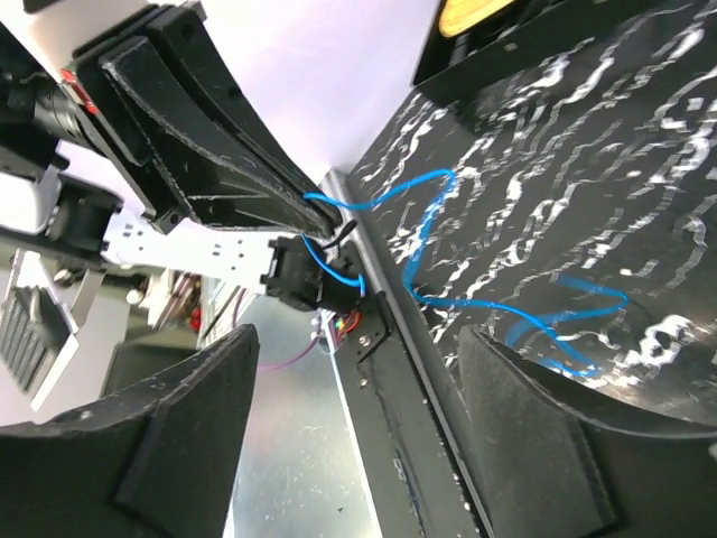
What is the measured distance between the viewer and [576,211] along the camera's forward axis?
1.351ft

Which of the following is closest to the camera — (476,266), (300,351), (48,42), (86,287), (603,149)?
(48,42)

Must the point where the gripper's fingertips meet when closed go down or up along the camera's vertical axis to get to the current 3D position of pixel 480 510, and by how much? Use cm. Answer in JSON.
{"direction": "down", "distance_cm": 19.6}

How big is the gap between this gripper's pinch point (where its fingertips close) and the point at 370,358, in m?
0.437

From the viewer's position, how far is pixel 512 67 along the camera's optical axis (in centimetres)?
48.3

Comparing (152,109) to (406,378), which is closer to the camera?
(152,109)

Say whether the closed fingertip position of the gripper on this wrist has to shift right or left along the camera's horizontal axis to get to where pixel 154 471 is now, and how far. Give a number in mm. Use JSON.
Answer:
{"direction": "left", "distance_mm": 32}

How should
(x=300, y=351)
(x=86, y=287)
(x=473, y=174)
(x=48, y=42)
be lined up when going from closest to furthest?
1. (x=48, y=42)
2. (x=473, y=174)
3. (x=300, y=351)
4. (x=86, y=287)

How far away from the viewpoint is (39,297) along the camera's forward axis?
2.239 ft

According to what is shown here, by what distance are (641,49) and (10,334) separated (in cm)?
104.9

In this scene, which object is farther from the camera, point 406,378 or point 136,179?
point 406,378

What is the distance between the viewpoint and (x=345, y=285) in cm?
59.8

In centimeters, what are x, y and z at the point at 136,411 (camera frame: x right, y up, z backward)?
(-3.8, -2.3, -7.4)

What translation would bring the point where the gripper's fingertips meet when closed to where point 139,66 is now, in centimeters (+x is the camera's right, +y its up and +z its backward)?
(-9.2, 10.6, -3.3)

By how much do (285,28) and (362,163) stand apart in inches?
9.31

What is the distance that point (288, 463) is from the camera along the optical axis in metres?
0.650

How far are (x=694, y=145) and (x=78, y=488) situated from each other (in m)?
0.440

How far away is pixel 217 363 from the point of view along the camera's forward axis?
104 millimetres

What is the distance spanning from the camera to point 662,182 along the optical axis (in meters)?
0.358

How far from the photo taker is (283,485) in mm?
641

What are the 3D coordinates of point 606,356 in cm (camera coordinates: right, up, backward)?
(19.7, -6.7, -35.1)

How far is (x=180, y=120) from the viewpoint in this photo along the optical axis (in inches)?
7.65

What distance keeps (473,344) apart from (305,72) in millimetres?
693

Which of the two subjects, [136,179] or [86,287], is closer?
[136,179]

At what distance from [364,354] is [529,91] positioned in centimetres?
37.9

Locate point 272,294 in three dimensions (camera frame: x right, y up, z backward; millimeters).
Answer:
(-111, -25, -539)

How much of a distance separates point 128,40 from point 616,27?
46.1 cm
